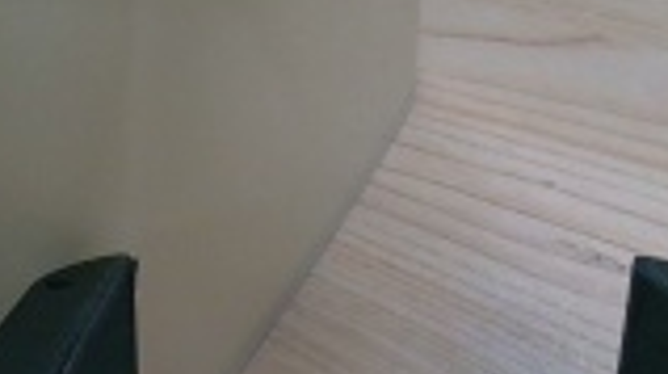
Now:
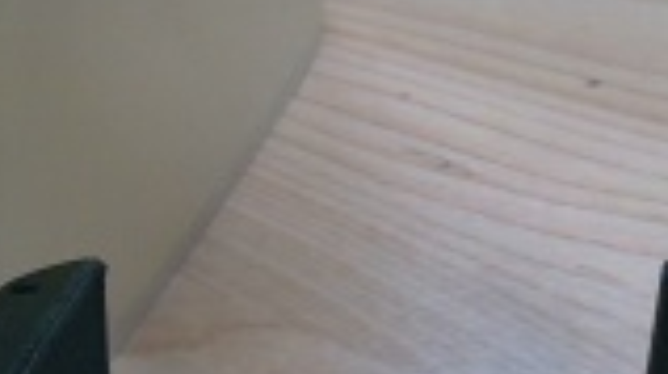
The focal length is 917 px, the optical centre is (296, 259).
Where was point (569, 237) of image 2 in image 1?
out of view
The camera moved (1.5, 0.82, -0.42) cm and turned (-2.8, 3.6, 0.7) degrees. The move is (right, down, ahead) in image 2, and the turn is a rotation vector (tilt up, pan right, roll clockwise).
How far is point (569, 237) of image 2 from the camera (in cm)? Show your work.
In image 1: out of view, so can't triangulate
Depth ≈ 15.2 cm
